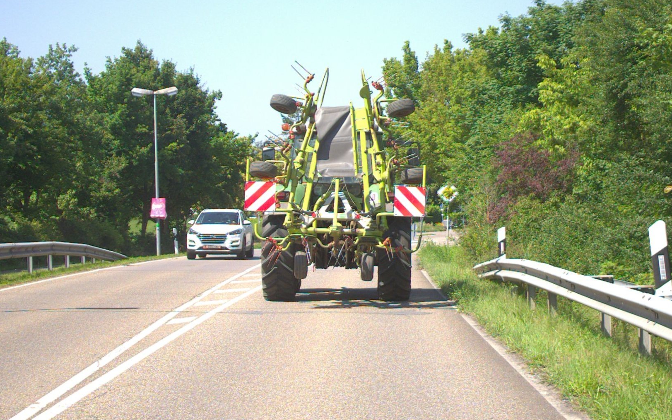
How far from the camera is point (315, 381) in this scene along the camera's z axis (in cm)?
1177

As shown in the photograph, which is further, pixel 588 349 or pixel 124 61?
pixel 124 61

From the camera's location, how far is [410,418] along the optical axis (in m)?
9.61

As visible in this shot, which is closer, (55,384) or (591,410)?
(591,410)

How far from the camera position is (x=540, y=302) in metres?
18.5

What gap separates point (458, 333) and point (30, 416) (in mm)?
7635

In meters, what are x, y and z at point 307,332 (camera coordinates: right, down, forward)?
(-0.33, 1.40, 16.32)

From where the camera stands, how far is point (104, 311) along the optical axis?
19.6 metres

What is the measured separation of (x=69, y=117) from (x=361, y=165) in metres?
44.3

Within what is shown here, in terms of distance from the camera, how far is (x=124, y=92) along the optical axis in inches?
2796

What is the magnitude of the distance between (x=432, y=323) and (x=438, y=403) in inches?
294

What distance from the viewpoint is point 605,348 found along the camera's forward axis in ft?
42.9

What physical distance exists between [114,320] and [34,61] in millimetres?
43225

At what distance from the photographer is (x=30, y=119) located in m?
50.5

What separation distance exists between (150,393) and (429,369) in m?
2.90

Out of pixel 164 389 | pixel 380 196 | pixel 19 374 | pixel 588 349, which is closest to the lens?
pixel 164 389

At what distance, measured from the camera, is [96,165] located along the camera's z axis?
67.4 metres

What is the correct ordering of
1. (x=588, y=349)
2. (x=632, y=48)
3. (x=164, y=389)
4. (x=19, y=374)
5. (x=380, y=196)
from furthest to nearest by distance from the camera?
1. (x=380, y=196)
2. (x=632, y=48)
3. (x=588, y=349)
4. (x=19, y=374)
5. (x=164, y=389)

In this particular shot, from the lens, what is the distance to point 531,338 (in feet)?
47.7

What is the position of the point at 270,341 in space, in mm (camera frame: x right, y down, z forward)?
(-699, 1402, 15169)

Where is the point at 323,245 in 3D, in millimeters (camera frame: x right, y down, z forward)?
(-175, 500, 19905)

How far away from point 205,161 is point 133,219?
6.33m
